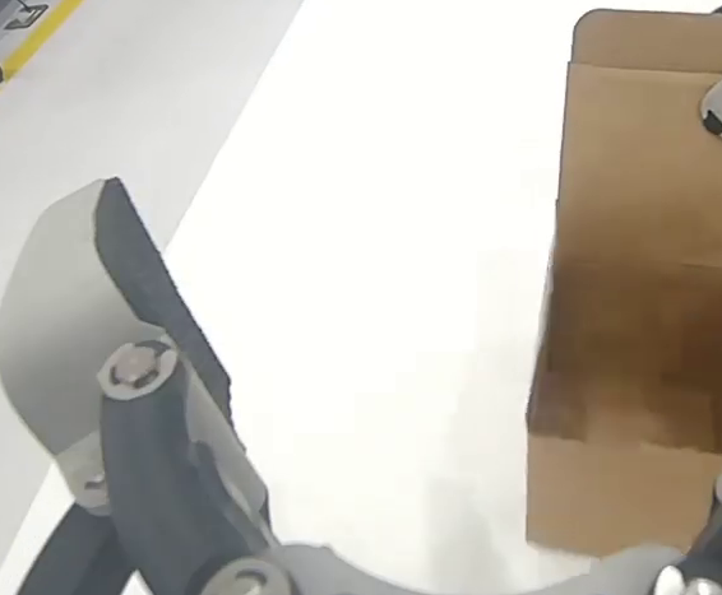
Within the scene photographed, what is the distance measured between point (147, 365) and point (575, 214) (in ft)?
0.604

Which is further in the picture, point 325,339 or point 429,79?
point 429,79

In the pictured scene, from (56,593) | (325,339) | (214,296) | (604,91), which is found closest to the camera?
(56,593)

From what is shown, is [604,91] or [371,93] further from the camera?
[371,93]

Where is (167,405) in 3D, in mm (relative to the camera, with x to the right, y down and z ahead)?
(-25, 14, 88)

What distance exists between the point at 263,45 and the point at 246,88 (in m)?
0.179

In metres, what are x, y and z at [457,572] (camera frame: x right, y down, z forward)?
(0.043, 0.121, 0.284)

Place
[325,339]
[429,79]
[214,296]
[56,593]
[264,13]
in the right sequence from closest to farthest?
[56,593], [325,339], [214,296], [429,79], [264,13]

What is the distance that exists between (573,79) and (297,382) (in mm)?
226

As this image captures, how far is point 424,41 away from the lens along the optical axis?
0.489 m

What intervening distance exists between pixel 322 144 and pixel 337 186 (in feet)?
0.151

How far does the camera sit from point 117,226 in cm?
10.7

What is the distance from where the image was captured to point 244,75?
5.291 feet

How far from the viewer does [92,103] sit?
5.739 ft

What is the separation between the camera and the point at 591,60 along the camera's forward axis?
0.201 m

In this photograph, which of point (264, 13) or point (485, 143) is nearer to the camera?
point (485, 143)

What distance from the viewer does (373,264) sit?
15.18 inches

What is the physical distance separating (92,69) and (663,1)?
5.892ft

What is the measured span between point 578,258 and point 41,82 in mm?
2051

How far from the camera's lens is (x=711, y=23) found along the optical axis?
0.592ft

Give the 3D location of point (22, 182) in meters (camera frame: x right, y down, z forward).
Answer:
(-0.834, -0.289, 1.638)

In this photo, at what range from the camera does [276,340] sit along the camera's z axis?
1.234ft

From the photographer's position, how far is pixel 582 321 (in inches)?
10.12
